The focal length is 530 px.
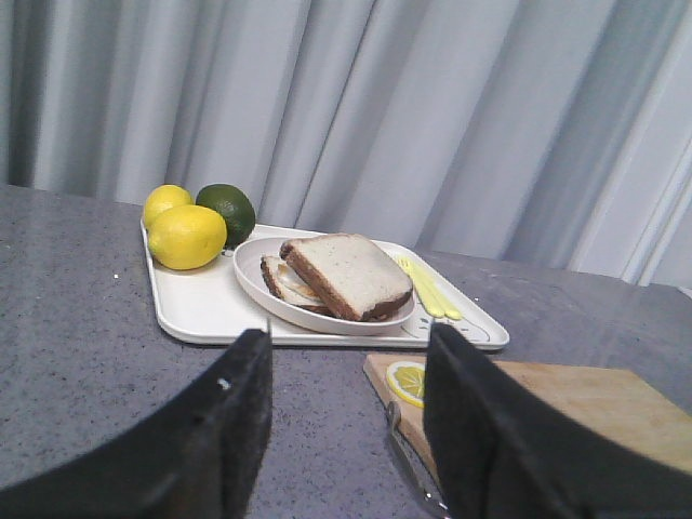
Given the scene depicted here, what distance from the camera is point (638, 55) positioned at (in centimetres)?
87.6

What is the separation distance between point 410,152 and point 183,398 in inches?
29.69

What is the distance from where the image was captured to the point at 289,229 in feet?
2.34

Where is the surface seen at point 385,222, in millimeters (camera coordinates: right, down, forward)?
(62, -21, 847)

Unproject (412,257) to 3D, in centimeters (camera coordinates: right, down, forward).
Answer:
(9.4, 3.2, 76.0)

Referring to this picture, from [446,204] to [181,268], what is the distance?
1.595 ft

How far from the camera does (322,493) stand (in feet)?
1.06

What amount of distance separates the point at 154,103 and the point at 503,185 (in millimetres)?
560

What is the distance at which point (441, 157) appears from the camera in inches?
32.21

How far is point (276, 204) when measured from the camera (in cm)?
74.9

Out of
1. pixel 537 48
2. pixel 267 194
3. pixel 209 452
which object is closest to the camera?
pixel 209 452

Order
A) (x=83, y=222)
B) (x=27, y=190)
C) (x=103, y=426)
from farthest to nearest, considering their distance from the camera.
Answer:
1. (x=27, y=190)
2. (x=83, y=222)
3. (x=103, y=426)

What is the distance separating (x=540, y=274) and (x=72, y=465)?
910mm

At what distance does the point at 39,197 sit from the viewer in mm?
604

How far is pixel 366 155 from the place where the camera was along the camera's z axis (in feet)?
2.62

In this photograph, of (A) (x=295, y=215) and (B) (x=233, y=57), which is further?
(A) (x=295, y=215)

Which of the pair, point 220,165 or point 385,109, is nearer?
point 220,165

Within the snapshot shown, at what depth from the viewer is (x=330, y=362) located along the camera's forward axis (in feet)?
1.51

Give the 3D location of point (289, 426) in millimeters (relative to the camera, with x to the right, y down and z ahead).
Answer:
(-40, 132, 368)

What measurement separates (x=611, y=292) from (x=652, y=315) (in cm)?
7.5

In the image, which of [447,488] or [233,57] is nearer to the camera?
[447,488]

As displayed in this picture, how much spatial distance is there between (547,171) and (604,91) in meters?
0.16

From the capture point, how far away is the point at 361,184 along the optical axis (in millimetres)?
816
